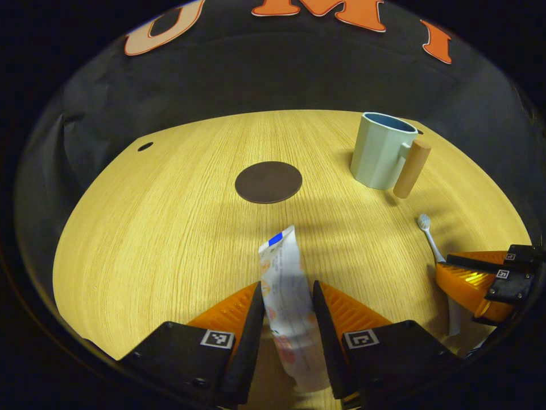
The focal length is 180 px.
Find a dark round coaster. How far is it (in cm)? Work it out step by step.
Location: (268, 181)
Edges: (235, 182), (302, 182)
Apparent span = 302 - 235 = 67 px
Actual span ~ 9.2 cm
Depth = focal length * actual span / apparent span = 180 * 9.2 / 67 = 24.7 cm
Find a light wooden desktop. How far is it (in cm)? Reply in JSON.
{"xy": [151, 238], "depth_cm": 18.1}
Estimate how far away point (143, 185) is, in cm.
25.4
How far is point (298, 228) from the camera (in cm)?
19.2
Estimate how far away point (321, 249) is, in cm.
17.4
